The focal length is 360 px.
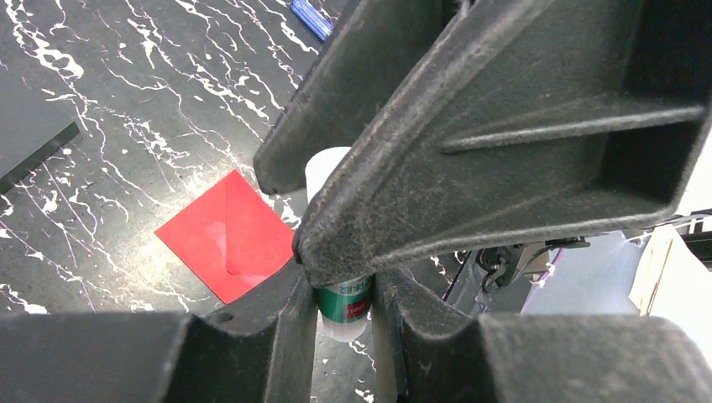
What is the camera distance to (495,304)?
0.55m

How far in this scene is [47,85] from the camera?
36.0 centimetres

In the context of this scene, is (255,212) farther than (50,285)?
Yes

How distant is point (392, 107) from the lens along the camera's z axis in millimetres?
68

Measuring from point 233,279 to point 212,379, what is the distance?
37.0 cm

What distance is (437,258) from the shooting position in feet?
1.72

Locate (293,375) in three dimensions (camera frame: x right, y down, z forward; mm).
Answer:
(-12, 38, 81)

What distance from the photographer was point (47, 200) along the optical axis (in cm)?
33.7

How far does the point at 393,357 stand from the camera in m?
0.07

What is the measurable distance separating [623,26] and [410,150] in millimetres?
50

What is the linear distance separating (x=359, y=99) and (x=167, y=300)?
13.54 inches

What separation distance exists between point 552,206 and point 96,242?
1.293 feet

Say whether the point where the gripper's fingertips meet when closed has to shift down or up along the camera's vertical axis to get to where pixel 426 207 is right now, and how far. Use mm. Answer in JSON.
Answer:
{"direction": "up", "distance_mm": 17}

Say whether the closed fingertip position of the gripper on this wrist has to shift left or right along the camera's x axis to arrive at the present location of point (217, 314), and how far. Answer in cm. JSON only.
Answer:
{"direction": "left", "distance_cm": 2.6}

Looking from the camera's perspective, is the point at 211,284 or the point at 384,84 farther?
the point at 211,284

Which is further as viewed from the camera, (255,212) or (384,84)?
(255,212)

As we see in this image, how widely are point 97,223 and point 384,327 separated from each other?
14.41 inches

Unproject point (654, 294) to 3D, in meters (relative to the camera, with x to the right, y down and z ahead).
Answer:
(0.628, 0.184, 0.737)

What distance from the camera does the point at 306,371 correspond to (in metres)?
0.10

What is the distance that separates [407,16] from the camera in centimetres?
9.4

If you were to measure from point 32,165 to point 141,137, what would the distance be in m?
0.10

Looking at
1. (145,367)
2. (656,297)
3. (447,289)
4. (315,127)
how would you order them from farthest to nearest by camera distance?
(656,297) → (447,289) → (315,127) → (145,367)

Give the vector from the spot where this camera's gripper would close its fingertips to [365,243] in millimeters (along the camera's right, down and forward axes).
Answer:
(6, -10, -73)

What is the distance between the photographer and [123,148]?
1.235 ft

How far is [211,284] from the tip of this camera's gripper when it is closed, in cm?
28.0

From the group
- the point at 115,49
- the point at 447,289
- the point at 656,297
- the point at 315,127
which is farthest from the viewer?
the point at 656,297

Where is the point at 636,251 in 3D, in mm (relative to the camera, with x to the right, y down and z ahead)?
(615, 99, 766)
